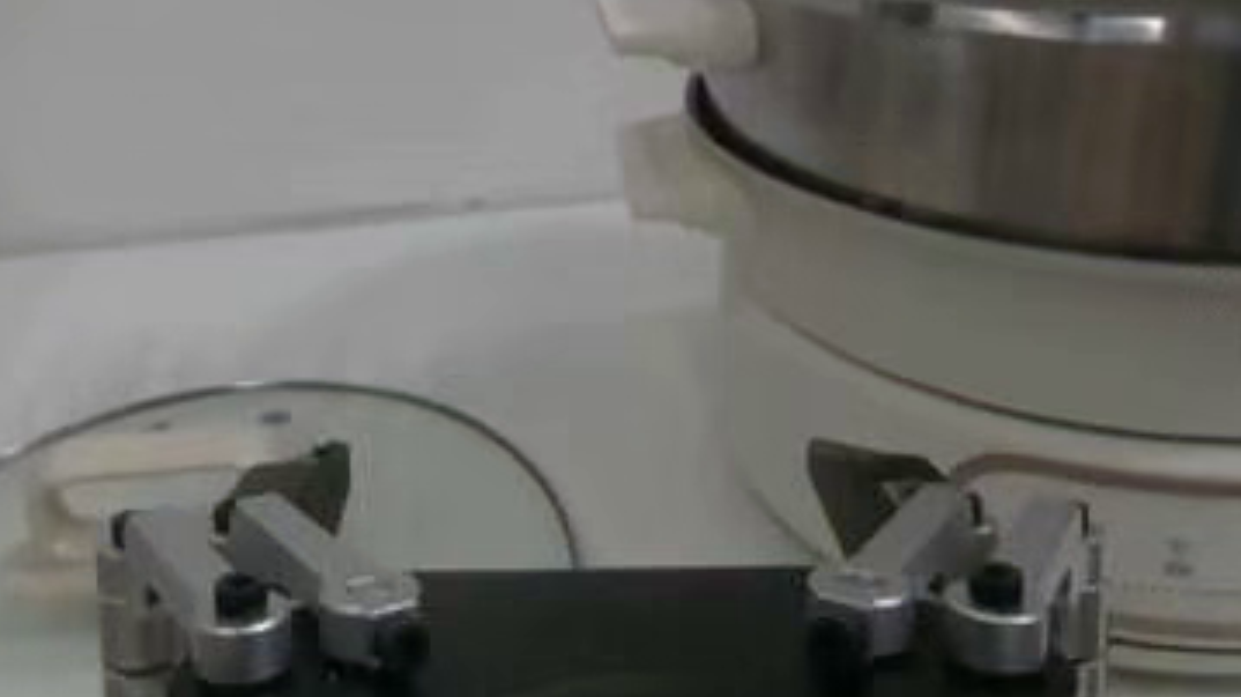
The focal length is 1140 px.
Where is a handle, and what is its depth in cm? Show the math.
Pixel: (670, 19)
Edge pixels: (601, 15), (753, 15)
Size in pixels = 753 − 601 = 152 px
Real size ≈ 5.1 cm
Distance = focal length × real size / size in pixels = 1140 × 5.1 / 152 = 38.2 cm
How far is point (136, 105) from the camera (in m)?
0.682
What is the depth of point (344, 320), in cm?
59.4
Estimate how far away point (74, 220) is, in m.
0.705
